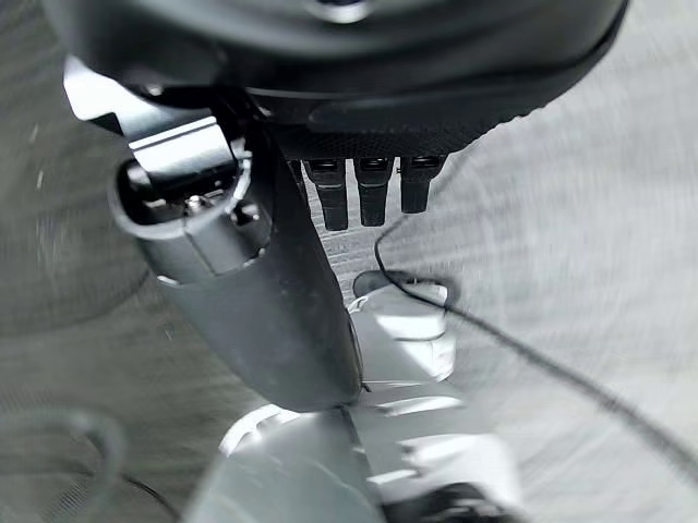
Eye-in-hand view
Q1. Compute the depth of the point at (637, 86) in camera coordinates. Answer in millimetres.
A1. Its depth is about 554mm.

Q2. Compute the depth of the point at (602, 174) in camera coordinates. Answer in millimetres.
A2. Its depth is about 569mm.

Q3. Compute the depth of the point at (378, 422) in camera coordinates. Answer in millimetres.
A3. Its depth is about 162mm.

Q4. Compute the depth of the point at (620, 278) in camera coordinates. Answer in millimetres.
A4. Its depth is about 572mm.

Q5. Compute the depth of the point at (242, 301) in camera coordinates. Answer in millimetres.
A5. Its depth is about 71mm.

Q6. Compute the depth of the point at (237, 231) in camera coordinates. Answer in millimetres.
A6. Its depth is about 60mm.

